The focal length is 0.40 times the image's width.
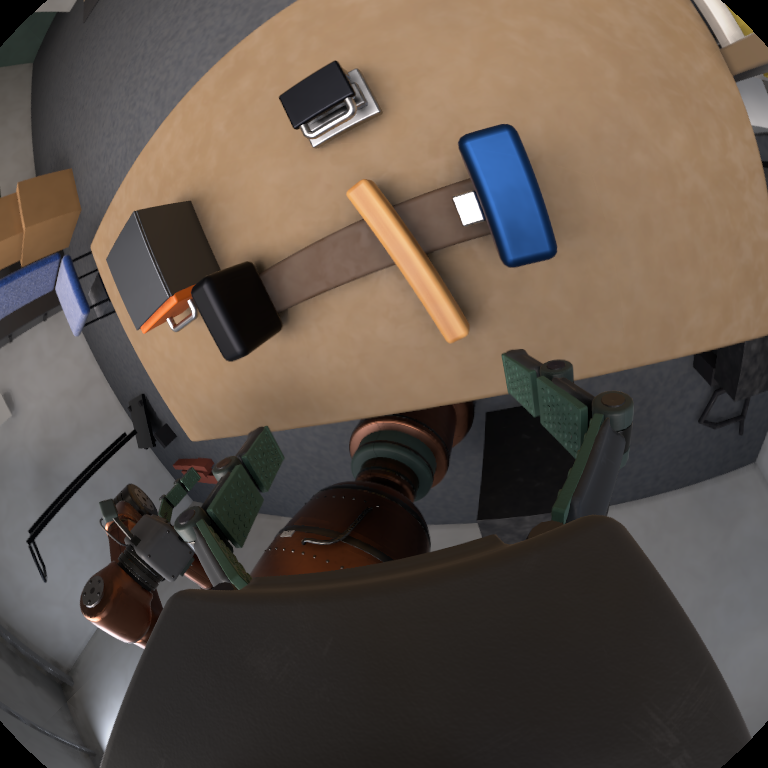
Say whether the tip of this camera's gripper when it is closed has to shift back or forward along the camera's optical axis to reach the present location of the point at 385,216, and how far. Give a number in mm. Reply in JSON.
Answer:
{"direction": "forward", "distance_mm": 172}

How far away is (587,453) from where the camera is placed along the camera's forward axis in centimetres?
7.1

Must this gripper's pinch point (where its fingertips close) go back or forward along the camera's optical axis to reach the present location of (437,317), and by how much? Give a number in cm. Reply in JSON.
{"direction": "forward", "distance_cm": 22.4}

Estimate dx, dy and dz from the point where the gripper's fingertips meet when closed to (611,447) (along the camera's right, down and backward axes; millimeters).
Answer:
(69, 5, 94)

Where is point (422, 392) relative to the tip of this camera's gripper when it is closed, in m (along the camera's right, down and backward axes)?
(0.066, 0.000, -0.361)

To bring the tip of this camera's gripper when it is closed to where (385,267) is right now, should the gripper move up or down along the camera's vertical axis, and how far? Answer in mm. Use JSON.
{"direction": "up", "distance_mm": 180}

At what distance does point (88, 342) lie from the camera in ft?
8.224

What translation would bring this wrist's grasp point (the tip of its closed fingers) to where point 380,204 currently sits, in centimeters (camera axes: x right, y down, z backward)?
(-0.6, -23.6, -16.6)

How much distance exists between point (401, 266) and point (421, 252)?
0.032m

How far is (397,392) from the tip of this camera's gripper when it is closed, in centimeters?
37.8

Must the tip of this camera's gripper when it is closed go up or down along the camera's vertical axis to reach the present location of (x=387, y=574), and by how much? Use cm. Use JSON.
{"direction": "down", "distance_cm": 1.9}

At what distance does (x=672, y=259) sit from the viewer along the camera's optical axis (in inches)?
10.97

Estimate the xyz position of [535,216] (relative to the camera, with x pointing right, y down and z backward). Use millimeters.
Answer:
(136, -151, -226)

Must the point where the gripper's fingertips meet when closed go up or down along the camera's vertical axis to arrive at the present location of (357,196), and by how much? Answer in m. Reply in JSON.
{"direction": "up", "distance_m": 0.250}

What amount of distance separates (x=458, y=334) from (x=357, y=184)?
0.236 m

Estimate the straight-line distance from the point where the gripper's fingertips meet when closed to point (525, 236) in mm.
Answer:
208

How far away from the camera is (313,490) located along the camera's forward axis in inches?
88.29

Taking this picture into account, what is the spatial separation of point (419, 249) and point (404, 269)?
0.033 meters

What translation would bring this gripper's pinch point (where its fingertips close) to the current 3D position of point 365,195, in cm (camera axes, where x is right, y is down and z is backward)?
(-2.4, -24.9, -16.3)

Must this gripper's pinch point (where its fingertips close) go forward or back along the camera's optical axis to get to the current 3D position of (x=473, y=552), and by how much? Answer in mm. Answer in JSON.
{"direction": "back", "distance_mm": 124}
